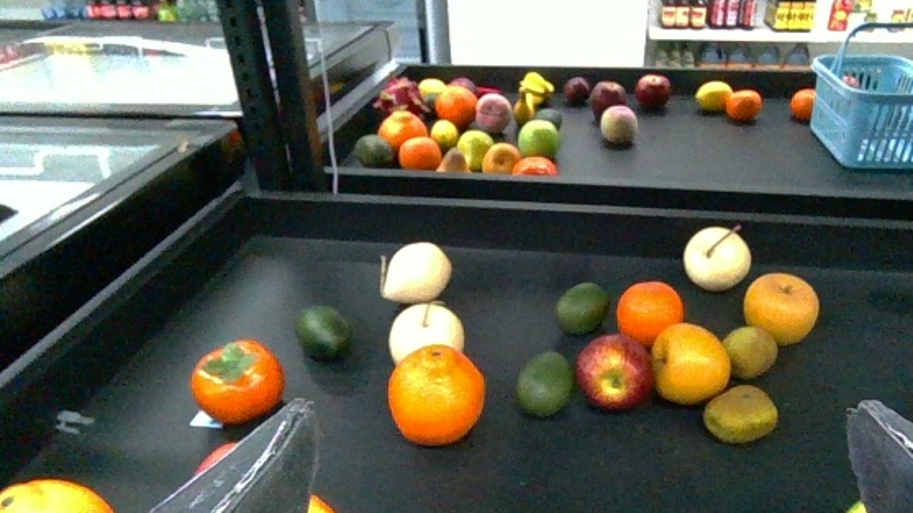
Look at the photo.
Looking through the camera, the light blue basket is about 129.8 cm away.
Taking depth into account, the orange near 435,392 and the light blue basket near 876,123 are 111.8 cm apart.
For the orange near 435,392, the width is 9.4 cm.
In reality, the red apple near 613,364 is 8.1 cm wide.
